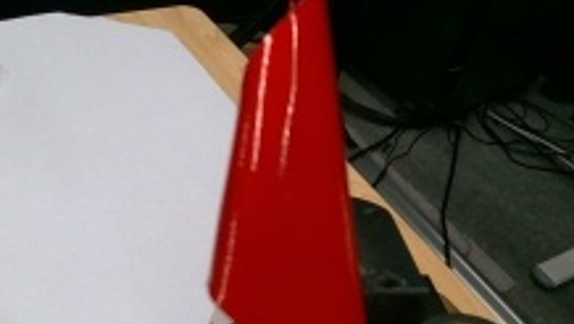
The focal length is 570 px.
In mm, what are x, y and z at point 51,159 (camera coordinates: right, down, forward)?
(-200, -2, 484)

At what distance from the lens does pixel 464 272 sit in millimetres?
1419

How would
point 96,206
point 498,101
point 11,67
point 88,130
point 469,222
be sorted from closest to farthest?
point 96,206 < point 88,130 < point 11,67 < point 469,222 < point 498,101

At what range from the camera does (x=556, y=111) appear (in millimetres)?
2077

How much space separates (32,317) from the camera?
37.1cm

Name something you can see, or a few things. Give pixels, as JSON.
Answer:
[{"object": "thin red film", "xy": [290, 217]}]

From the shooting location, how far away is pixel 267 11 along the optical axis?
65.71 inches

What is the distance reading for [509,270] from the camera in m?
1.454

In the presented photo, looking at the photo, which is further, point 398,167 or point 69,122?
point 398,167

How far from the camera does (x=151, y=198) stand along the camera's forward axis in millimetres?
474

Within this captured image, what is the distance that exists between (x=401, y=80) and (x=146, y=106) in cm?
133.6

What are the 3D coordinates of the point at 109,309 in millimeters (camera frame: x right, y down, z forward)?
(-123, 102, 388)

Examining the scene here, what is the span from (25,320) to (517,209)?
5.007ft

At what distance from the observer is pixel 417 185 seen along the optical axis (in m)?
1.633

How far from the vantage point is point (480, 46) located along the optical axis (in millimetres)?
1624

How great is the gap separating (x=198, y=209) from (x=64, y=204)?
10.6cm

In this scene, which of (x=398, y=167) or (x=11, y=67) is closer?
(x=11, y=67)

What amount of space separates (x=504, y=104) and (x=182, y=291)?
6.091 feet
